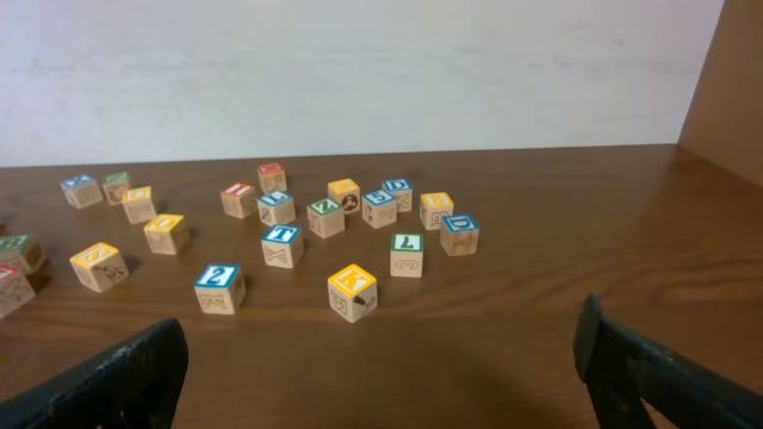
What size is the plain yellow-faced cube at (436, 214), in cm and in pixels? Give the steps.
True size ≈ 3.9 cm
Edges: (436, 193), (436, 229)
Size in pixels = 229 - 193 = 36 px
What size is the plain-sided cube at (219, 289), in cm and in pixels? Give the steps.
True size ≈ 4.2 cm
Edges: (219, 263), (219, 314)
Size in pixels = 314 - 263 = 51 px
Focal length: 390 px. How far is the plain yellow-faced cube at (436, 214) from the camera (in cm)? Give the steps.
Distance from the camera = focal length × true size / size in pixels = 390 × 3.9 / 36 = 42.2 cm
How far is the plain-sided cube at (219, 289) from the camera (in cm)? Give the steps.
Distance from the camera = focal length × true size / size in pixels = 390 × 4.2 / 51 = 32.1 cm
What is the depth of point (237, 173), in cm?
56.4
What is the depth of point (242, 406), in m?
0.257
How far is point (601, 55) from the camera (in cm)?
57.2
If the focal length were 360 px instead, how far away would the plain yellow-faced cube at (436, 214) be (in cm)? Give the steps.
Distance from the camera = focal length × true size / size in pixels = 360 × 3.9 / 36 = 39.0 cm
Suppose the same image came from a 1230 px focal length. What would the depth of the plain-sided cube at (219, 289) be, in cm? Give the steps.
Distance from the camera = focal length × true size / size in pixels = 1230 × 4.2 / 51 = 101.3 cm
